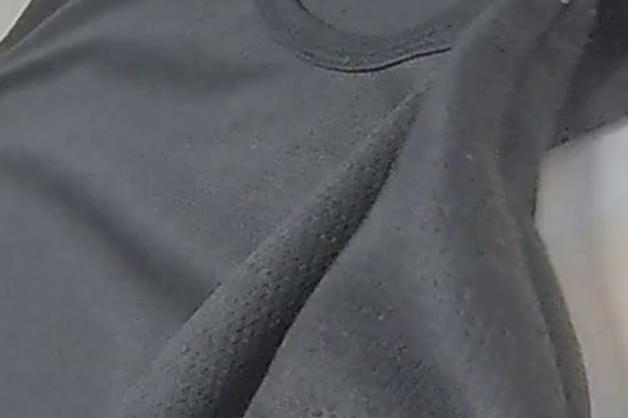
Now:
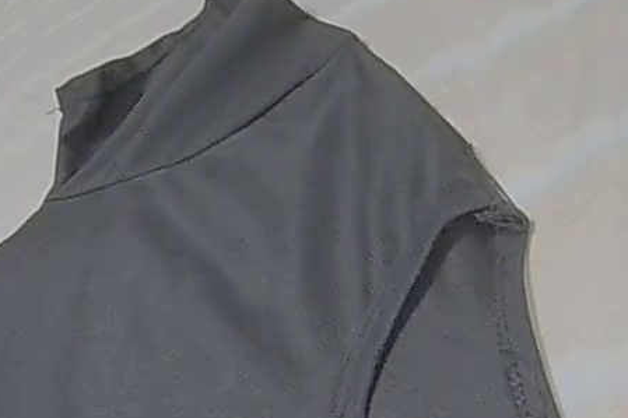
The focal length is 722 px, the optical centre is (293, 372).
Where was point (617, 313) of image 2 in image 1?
out of view
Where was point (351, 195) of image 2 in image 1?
out of view
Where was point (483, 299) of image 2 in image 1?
out of view
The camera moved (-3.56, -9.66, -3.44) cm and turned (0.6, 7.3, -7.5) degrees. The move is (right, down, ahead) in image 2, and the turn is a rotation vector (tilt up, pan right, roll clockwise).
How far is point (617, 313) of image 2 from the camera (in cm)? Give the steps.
Match in image 1: out of view, so can't triangulate
Depth by eye ≈ 19.0 cm
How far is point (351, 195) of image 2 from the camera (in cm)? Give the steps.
Match in image 1: out of view, so can't triangulate
Depth by eye ≈ 25.9 cm
